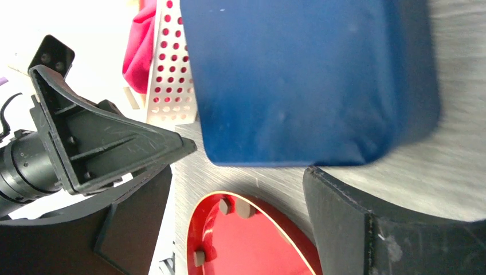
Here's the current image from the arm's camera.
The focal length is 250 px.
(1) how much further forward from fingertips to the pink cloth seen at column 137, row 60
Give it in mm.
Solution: Estimated 177 millimeters.
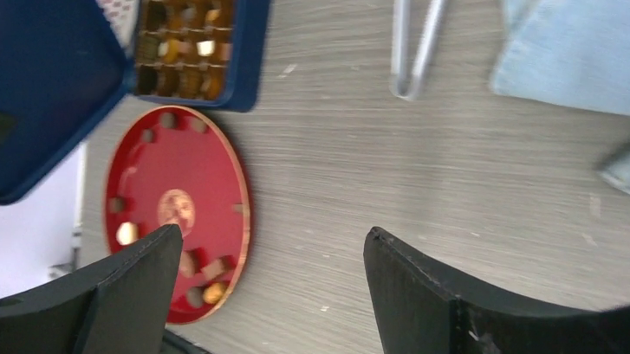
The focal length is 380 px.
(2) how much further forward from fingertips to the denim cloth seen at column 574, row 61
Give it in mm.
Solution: Estimated 140 millimeters.
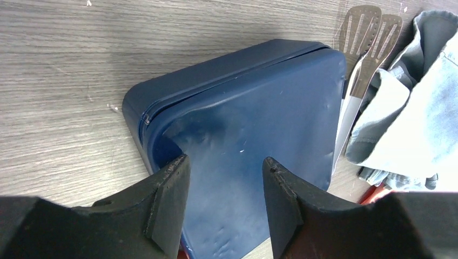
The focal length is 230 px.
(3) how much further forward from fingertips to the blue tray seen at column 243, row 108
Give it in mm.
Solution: Estimated 35 millimeters.
